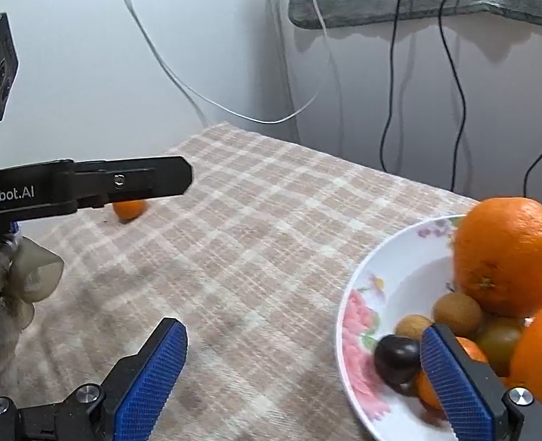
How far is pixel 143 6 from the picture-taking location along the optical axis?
365 mm

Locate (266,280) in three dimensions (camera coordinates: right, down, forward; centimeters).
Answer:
(-0.3, 4.3, 24.9)

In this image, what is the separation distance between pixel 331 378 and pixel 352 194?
17.7 cm

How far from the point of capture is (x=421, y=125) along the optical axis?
451 millimetres

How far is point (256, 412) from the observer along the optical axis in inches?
6.69

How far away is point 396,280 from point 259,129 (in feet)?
1.477

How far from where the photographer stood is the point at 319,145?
62.9 centimetres

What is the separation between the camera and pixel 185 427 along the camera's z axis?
16.7cm

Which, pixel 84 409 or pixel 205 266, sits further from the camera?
pixel 205 266

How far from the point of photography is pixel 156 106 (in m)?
0.442

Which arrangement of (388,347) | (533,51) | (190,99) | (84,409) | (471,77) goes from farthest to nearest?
(190,99), (471,77), (533,51), (388,347), (84,409)

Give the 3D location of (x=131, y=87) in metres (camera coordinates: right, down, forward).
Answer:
(-0.187, -0.176, 0.404)

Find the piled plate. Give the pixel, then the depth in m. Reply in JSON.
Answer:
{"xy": [376, 271], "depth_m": 0.197}

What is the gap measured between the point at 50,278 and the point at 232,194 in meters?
0.208

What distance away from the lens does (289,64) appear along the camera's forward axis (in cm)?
56.5

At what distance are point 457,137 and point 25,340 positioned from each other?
0.526 metres

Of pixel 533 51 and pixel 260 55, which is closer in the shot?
pixel 533 51

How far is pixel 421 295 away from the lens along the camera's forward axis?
19.7 centimetres
